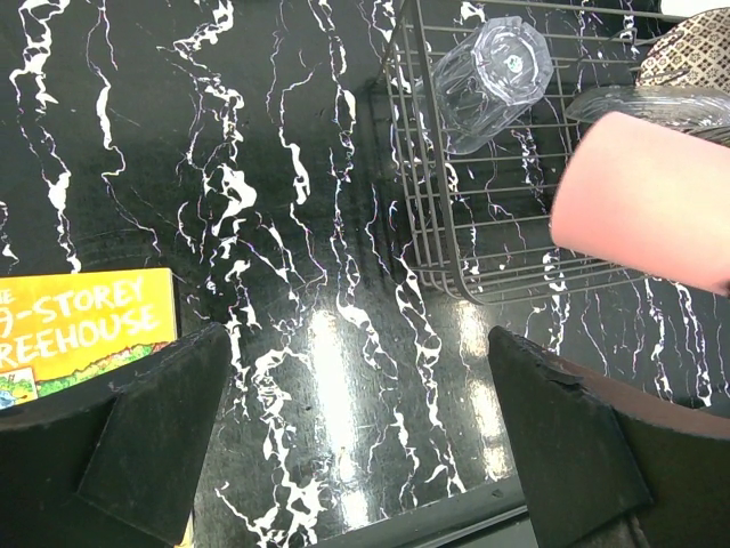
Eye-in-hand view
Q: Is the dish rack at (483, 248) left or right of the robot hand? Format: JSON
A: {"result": "right"}
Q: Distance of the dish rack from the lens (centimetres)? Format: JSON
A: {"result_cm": 43.0}
